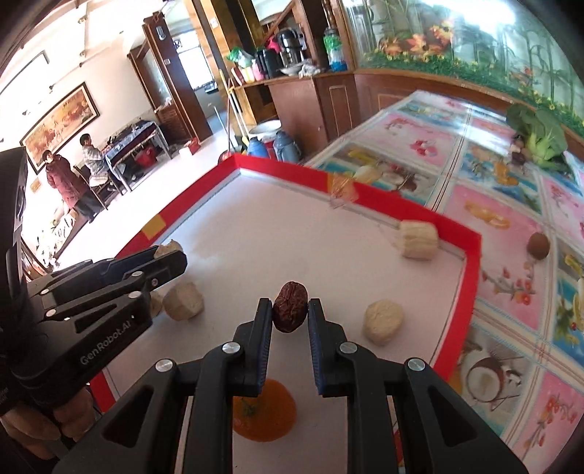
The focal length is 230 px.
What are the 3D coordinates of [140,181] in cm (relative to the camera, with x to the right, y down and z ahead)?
(-230.1, -100.9, 282.8)

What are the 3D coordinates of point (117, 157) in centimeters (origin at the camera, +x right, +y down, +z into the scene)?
(-248.1, -129.3, 234.5)

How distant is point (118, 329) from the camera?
0.073 meters

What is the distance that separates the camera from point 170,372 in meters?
0.062

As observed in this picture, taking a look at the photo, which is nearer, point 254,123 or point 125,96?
point 254,123

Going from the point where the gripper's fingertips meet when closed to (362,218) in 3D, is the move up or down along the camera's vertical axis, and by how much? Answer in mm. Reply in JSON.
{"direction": "up", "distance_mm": 59}

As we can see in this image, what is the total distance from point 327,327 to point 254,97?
81.52 inches

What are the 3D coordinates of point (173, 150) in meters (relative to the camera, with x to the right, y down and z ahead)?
(-2.003, -1.683, 3.279)

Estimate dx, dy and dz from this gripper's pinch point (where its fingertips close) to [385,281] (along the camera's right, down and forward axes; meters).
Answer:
(0.062, -0.014, 0.008)

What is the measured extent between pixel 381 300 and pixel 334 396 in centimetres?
7.0

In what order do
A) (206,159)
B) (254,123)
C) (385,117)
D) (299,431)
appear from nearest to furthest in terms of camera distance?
(299,431) < (385,117) < (254,123) < (206,159)

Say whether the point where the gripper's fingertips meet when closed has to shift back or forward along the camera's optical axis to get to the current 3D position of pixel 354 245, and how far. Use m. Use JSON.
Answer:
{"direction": "forward", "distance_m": 0.031}

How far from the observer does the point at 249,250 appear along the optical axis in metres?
0.178

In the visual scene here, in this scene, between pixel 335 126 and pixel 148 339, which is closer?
pixel 148 339

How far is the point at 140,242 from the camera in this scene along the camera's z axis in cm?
19.2

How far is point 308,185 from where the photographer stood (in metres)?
0.203

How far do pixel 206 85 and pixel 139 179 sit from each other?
2507 mm

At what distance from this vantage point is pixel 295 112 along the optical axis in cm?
134.1

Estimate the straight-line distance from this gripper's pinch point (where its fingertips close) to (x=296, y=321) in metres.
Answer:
0.016

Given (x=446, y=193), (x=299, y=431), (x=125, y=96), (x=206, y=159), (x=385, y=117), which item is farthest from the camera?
(x=125, y=96)

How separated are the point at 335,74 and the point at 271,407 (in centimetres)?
145.6

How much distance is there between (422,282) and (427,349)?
4.6 centimetres

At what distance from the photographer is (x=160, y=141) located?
286.4 centimetres

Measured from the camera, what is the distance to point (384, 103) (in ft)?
3.361

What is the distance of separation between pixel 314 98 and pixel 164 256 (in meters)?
1.382

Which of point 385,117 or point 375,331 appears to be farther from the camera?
point 385,117

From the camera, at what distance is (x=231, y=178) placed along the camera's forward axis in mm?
250
